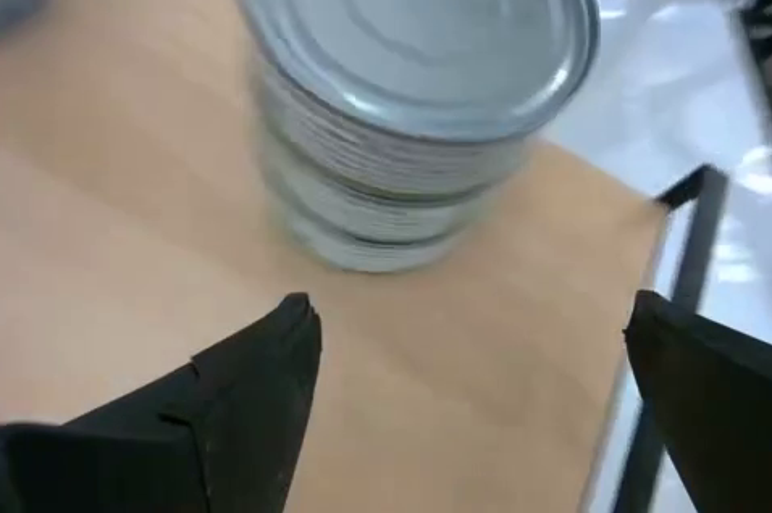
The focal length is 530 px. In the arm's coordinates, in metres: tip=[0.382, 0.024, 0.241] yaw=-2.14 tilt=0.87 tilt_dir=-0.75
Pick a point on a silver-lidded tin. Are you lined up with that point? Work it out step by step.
Silver-lidded tin: pixel (425, 31)
Where the gripper would land if lowered straight down: (413, 392)
Offset right in the picture ≈ -0.015 m (as if seen from straight overhead; perspective puts the point's pixel right of the landing spot)
Offset up in the picture ≈ 0.055 m
Picture right, in the arm's axes = (cos(yaw), sin(yaw)) = (cos(-2.14), sin(-2.14)) = (-0.539, -0.842)
Picture up, in the arm's axes = (-sin(yaw), cos(yaw)) = (0.842, -0.539)
Move = offset right × picture right + offset up × picture up = -0.015 × (-0.539, -0.842) + 0.055 × (0.842, -0.539) = (0.054, -0.017) m
New position = tip + move = (0.382, 0.024) + (0.054, -0.017) = (0.436, 0.007) m
Length of the move = √(0.054² + (-0.017)²) = 0.057 m
Lined up (within 0.02 m)? 0.057 ≥ 0.02, so no
